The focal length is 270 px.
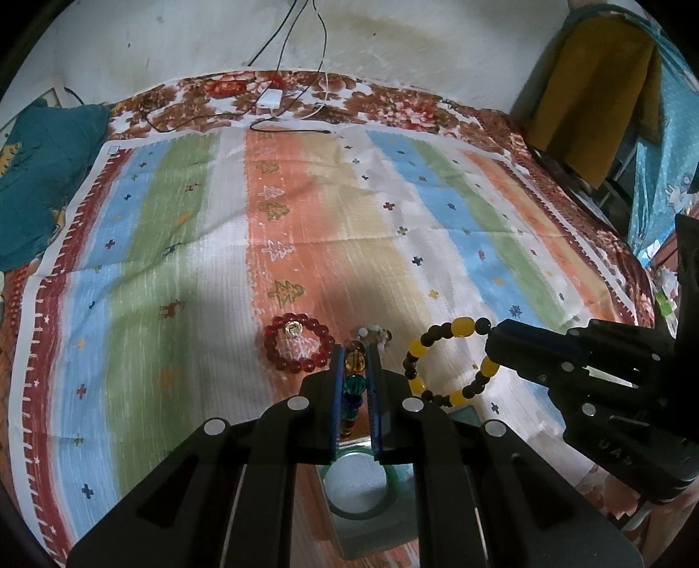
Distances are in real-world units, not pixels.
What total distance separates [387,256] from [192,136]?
532 millimetres

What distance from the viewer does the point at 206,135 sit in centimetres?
47.9

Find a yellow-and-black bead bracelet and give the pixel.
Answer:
(450, 363)

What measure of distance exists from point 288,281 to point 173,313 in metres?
0.14

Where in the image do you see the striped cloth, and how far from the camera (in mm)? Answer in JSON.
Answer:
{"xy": [393, 219], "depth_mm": 424}

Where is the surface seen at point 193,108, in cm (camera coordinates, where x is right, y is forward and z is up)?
(-45.4, 53.0, 50.9)

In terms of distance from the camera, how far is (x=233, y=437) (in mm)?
65

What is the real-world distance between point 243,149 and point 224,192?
14.9 cm

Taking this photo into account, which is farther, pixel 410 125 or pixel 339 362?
pixel 410 125

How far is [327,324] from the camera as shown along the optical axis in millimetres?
294

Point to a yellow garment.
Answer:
(590, 96)

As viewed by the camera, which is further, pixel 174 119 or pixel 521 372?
pixel 174 119

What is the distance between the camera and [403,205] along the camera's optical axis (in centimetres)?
44.5

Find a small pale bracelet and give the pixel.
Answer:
(374, 334)

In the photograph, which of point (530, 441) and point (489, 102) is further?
point (489, 102)

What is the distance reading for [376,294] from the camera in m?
0.33

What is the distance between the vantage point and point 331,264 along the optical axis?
1.131 feet

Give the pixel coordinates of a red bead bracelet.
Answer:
(299, 348)

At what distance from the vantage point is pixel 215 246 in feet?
1.01

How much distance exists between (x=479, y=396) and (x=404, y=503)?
14.5 cm

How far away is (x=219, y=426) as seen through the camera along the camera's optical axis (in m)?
0.07

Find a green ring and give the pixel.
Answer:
(358,485)

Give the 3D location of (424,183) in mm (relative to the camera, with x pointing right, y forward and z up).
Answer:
(152, 534, 227)
